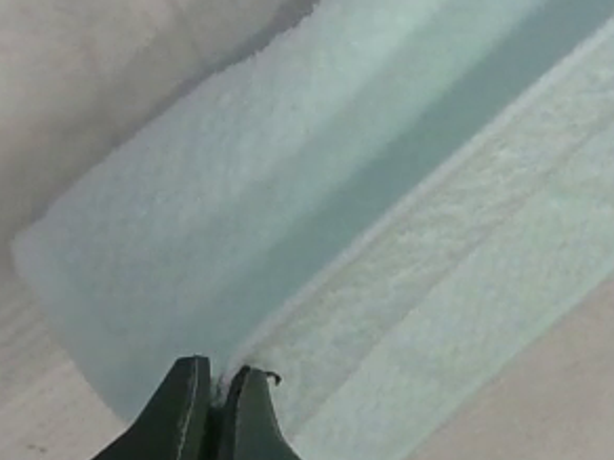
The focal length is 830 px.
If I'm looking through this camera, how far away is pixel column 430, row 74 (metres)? 0.203 m
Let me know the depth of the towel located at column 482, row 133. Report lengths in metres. 0.203 m
